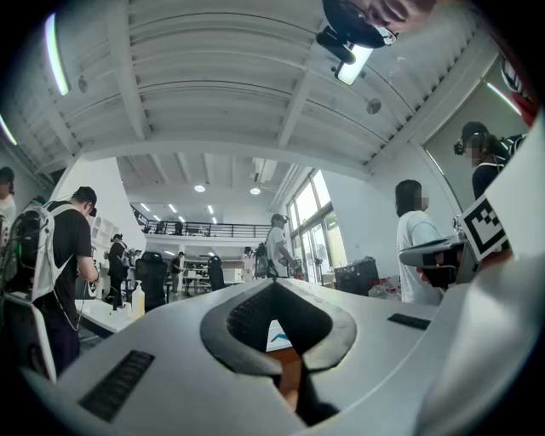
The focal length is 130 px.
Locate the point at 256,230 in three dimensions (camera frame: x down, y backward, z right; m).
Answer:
(0.850, -7.607, -0.907)

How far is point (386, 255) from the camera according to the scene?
191.9 centimetres

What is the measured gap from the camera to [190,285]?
5.36 metres

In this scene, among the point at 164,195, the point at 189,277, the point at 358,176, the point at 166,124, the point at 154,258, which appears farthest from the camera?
the point at 164,195

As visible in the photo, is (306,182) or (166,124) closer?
(166,124)

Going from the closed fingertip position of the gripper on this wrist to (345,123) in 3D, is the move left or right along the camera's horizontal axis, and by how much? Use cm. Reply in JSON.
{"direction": "right", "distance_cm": 108.5}

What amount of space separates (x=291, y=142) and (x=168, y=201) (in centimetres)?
768.3

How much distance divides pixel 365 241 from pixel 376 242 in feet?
0.90

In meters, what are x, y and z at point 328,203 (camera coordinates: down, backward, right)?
(-0.430, -4.038, 1.853)

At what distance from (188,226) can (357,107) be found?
27.348ft

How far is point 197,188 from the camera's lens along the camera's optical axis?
6.00m

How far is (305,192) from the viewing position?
5733 mm

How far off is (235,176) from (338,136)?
599.2 centimetres

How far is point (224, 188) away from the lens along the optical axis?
25.099ft

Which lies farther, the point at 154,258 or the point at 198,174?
the point at 198,174

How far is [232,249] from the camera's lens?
23.602 ft

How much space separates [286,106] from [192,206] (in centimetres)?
734.2

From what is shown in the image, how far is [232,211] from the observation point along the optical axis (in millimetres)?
7591

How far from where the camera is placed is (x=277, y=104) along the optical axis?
1300 mm

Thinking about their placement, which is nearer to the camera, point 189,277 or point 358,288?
point 358,288

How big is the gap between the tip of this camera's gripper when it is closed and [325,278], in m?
3.67

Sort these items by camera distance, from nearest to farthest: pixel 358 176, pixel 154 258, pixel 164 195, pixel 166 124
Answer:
1. pixel 166 124
2. pixel 154 258
3. pixel 358 176
4. pixel 164 195

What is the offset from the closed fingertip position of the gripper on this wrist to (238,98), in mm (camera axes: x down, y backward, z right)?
(-1453, -1077, -410)

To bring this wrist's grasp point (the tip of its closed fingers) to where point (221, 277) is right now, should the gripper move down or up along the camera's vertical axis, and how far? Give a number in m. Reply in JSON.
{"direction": "down", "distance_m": 0.787}

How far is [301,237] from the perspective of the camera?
18.727ft

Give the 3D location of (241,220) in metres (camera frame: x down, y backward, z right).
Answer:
(0.241, -7.598, -1.829)

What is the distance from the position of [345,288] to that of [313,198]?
3663 millimetres
